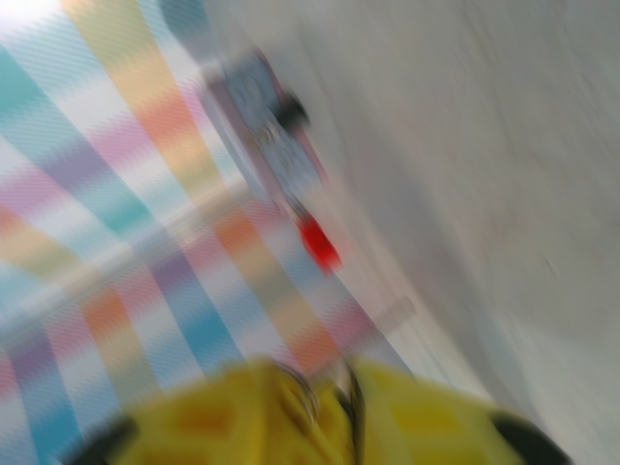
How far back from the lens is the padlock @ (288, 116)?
0.426 m

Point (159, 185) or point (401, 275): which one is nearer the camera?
point (401, 275)

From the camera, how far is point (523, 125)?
0.187 m

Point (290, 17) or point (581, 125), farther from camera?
point (290, 17)

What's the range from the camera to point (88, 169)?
0.667 m

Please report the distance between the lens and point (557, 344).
0.262 m

